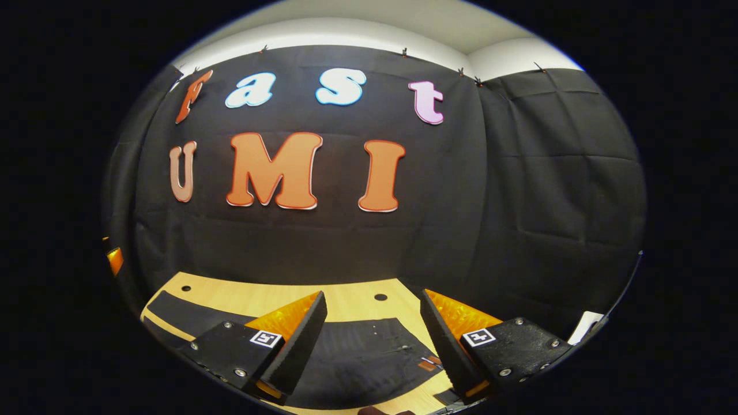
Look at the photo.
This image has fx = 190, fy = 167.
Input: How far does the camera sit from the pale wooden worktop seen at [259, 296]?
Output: 56.4cm
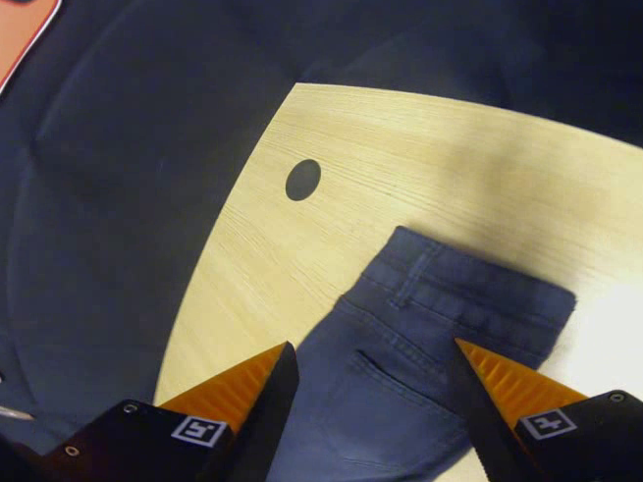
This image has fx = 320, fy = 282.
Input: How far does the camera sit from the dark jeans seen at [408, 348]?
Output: 22.5cm
